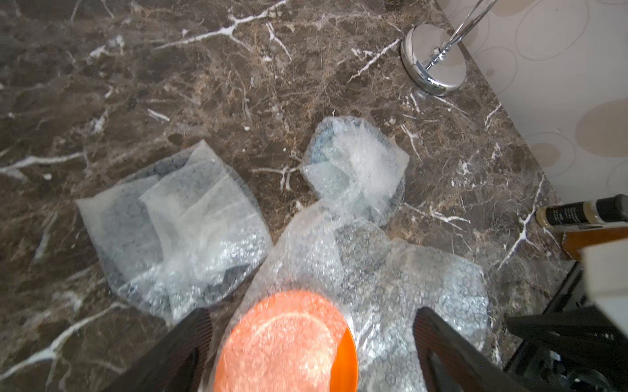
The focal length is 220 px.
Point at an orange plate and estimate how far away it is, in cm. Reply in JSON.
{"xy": [288, 349], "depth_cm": 23.9}
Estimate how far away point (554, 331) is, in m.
0.163
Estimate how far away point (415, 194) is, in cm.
35.6
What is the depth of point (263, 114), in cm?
31.1
